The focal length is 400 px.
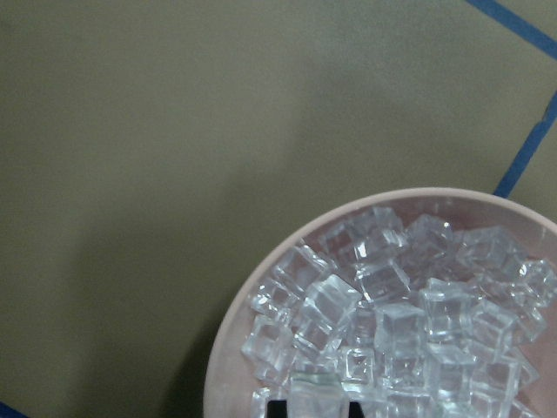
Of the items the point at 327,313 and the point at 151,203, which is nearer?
the point at 327,313

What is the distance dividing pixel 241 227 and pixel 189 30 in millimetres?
132

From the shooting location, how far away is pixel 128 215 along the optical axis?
269mm

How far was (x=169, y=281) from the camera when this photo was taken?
0.895 ft

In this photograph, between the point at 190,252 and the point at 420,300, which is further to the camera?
the point at 190,252

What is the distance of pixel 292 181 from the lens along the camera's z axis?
0.27 meters

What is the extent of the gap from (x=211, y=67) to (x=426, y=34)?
142mm

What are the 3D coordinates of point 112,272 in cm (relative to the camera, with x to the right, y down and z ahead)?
(-11.3, 4.3, 27.2)

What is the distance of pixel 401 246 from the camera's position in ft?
0.71

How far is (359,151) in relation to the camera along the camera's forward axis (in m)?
0.27

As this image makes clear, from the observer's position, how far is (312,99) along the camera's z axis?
10.46 inches

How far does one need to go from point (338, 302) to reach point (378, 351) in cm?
3.5

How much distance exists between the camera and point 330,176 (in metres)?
0.27

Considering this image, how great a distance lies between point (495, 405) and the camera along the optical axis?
219 millimetres

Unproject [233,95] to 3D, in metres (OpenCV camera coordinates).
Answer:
(-0.030, -0.074, 0.264)

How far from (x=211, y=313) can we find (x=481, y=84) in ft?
0.78

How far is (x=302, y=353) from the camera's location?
0.23m

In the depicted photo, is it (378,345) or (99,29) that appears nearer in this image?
(378,345)

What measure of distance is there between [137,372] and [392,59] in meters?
0.27

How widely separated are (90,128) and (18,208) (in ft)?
0.24

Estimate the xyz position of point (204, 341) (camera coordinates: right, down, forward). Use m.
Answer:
(-0.052, 0.092, 0.276)
